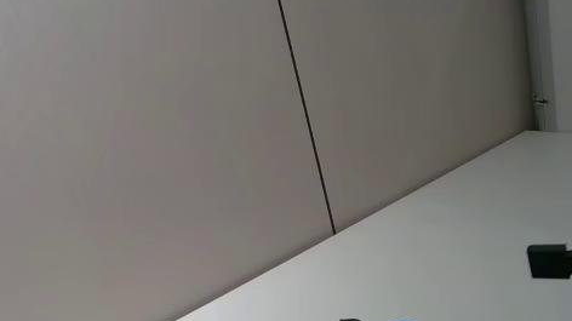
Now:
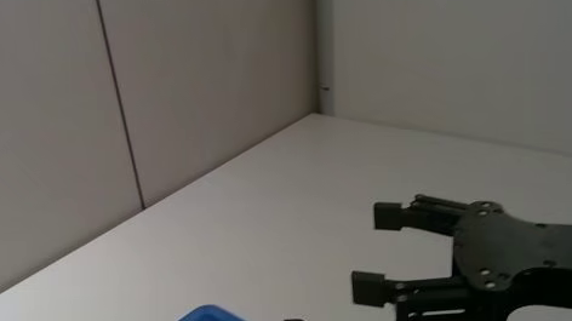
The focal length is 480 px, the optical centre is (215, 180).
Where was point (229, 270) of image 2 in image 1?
[429, 295]
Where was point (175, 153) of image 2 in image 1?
[366, 177]
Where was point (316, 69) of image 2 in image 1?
[530, 81]
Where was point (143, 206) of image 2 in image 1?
[334, 230]
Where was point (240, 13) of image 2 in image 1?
[433, 30]
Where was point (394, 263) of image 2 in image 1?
out of view
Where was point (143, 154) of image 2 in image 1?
[334, 178]
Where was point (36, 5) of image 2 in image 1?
[233, 44]
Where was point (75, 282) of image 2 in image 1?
[269, 299]
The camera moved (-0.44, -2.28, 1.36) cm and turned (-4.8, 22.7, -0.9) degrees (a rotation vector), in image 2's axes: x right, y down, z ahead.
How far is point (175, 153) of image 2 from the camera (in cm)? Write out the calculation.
Match in image 1: (366, 177)
Lens distortion: small
With the camera's turn undone = (366, 177) rotated by (4.8, -22.7, 0.9) degrees = (171, 138)
Parallax in y = 138 − 153 = -15 px
Pixels from centre = 138 − 180 = -42 px
Depth = (focal length × move down − pixels from centre × move ahead) / parallax = (480 × (-2.28) − (-42) × 1.36) / (-15) = (-1094.4 − (-57.12)) / (-15) = -1037.28 / (-15) = 69.2 cm
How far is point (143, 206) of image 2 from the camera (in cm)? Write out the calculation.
Match in image 1: (334, 230)
Lens distortion: small
With the camera's turn undone = (334, 230) rotated by (4.8, -22.7, 0.9) degrees = (140, 189)
Parallax in y = 189 − 206 = -17 px
Pixels from centre = 189 − 180 = 9 px
Depth = (focal length × move down − pixels from centre × move ahead) / parallax = (480 × (-2.28) − 9 × 1.36) / (-17) = (-1094.4 − 12.24) / (-17) = -1106.64 / (-17) = 65.1 cm
